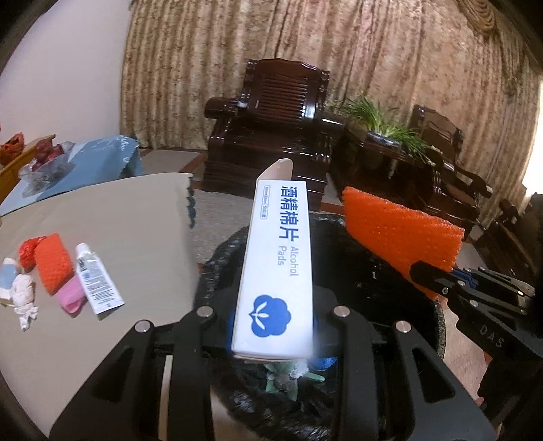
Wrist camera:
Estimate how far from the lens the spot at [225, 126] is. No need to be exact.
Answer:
119 cm, roughly.
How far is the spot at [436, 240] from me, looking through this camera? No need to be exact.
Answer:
About 11 cm.
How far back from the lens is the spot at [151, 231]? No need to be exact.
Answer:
Somewhere near 31 cm.
